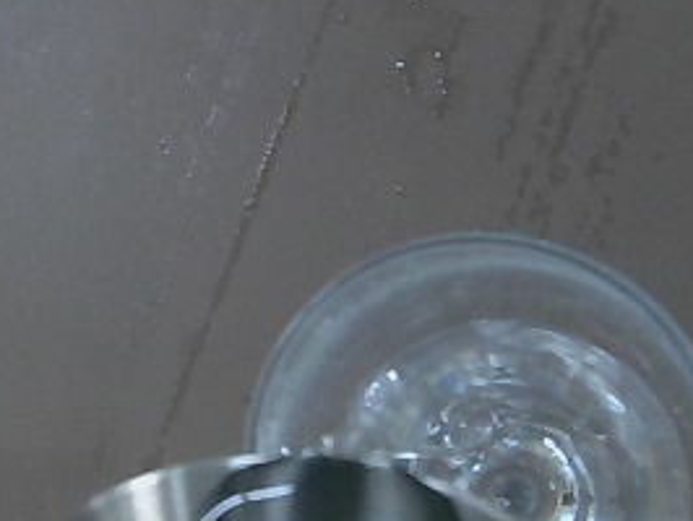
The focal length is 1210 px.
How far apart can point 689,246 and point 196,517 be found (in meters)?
0.222

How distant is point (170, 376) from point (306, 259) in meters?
0.056

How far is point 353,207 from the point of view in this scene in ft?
1.243

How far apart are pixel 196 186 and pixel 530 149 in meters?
0.104

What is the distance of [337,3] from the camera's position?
39.5 centimetres

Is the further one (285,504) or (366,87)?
(366,87)

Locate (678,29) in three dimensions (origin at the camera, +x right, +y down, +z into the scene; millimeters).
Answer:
(96, -67, 374)

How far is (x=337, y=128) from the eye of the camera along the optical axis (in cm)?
38.6

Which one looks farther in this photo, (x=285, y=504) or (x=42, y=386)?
(x=42, y=386)

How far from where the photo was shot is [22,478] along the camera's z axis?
37.8 centimetres

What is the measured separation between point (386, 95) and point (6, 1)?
141mm

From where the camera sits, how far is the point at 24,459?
0.379 m

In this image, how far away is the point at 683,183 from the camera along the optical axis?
364 mm

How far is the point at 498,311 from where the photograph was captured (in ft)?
0.631

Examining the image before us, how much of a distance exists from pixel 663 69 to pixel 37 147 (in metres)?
0.198

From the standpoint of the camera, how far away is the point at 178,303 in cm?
38.2

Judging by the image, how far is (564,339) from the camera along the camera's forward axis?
204 mm

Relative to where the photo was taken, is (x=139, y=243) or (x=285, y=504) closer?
(x=285, y=504)

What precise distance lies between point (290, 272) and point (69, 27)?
11.9cm

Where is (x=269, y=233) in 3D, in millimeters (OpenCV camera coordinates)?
(-24, -9, 382)

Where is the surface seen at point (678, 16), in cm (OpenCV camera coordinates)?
(9.6, -7.1, 37.5)
